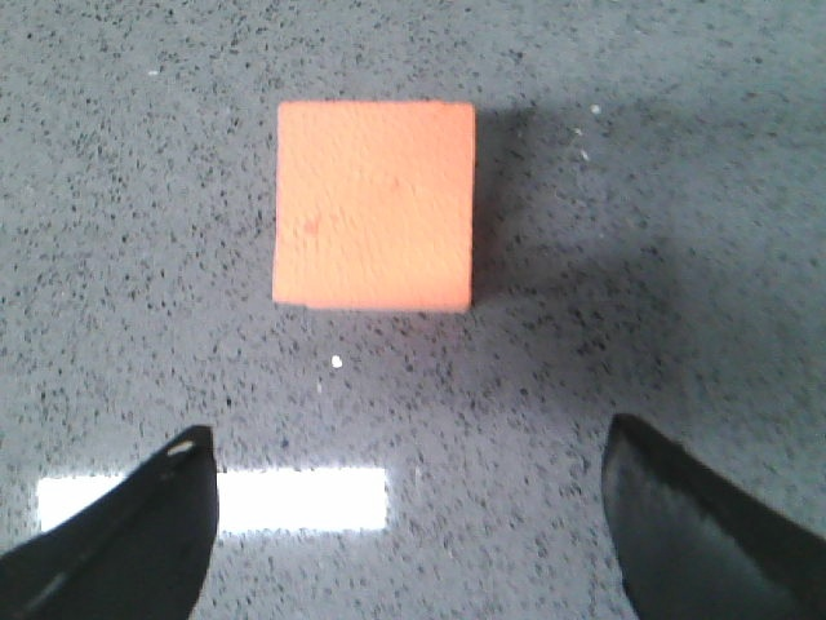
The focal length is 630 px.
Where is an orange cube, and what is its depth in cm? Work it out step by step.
Position in the image: (374, 177)
Endpoints: (371, 308), (376, 103)
Apparent span = √((376 - 371)² + (308 - 103)²) = 205 px
Actual span ≈ 6.2 cm
Distance = focal length × actual span / apparent span = 630 × 6.2 / 205 = 19.1 cm
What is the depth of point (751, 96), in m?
0.249
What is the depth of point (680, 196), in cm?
24.7
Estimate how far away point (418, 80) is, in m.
0.256
